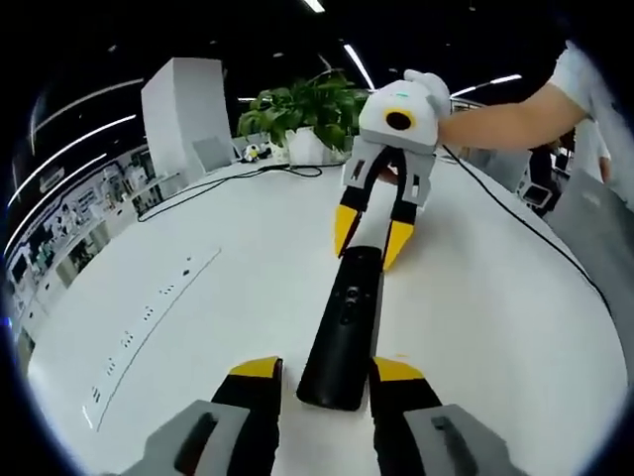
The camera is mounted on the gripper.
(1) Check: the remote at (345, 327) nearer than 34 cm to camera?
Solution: yes
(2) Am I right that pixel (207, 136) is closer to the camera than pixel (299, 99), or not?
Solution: no
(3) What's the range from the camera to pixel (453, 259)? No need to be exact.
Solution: Seen from the camera, pixel (453, 259) lies at a depth of 20 cm.
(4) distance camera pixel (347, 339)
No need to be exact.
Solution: From the viewpoint of this photo, pixel (347, 339) is 13 cm away.
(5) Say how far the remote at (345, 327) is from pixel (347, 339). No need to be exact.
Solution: The vector from the remote at (345, 327) to pixel (347, 339) has a length of 1 cm.
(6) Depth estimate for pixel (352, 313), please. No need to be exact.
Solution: The distance between the camera and pixel (352, 313) comes out to 15 cm.
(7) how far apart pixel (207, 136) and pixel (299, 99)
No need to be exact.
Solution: The vector from pixel (207, 136) to pixel (299, 99) has a length of 265 cm.
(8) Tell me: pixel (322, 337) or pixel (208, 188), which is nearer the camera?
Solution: Between pixel (208, 188) and pixel (322, 337), the nearer to the camera turns out to be pixel (322, 337).
